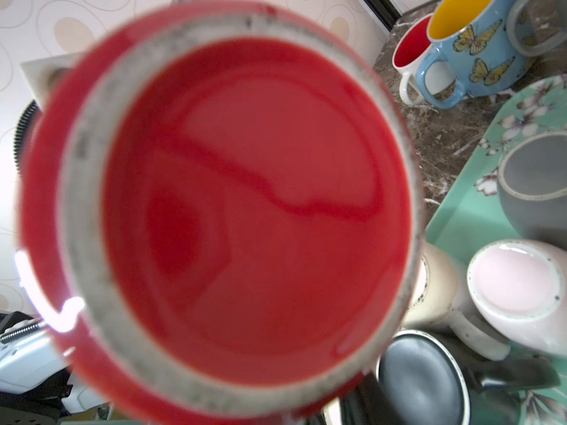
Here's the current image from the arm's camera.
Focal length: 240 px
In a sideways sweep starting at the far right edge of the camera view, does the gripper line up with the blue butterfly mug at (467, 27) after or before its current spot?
before
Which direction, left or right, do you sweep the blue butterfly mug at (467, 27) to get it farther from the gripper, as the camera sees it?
right
